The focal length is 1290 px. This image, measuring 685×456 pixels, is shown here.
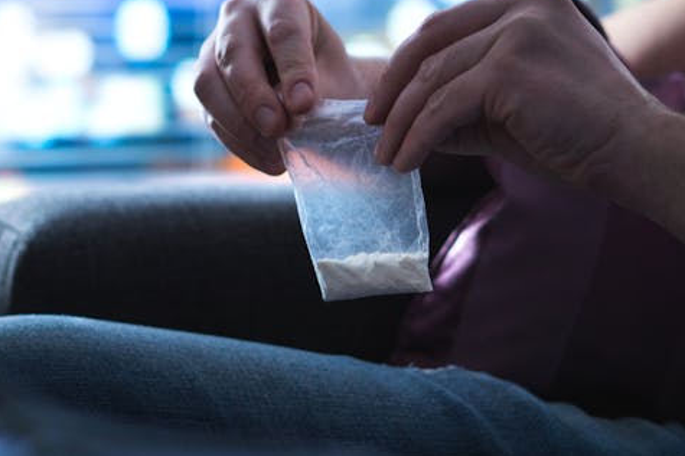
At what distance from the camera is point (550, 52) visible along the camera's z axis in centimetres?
80

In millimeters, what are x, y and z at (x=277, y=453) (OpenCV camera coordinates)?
(-22, 76, 435)

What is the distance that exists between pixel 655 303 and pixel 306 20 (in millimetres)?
430

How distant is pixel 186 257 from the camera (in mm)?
1258

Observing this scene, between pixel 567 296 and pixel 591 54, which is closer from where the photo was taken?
pixel 591 54

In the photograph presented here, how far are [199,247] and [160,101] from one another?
1782mm

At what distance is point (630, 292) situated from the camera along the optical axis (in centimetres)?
116

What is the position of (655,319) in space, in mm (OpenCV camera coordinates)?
(276, 81, 1154)

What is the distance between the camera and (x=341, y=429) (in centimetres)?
87

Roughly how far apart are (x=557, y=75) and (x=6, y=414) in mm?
471

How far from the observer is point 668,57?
1.37m

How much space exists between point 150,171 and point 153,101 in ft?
0.53

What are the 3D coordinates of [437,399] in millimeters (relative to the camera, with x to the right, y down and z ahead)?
(66, 119, 900)

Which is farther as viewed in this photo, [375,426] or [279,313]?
[279,313]

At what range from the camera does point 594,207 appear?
3.90 ft

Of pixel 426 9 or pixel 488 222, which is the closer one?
pixel 488 222

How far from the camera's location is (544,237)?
121 centimetres

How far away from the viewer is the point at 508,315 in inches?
47.5

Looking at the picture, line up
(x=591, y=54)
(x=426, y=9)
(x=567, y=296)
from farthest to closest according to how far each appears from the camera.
1. (x=426, y=9)
2. (x=567, y=296)
3. (x=591, y=54)

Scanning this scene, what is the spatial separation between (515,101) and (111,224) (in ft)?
1.87

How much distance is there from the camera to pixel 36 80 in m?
2.91

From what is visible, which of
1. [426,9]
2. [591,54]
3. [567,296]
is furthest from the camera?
[426,9]

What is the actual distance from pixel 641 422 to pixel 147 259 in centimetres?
49
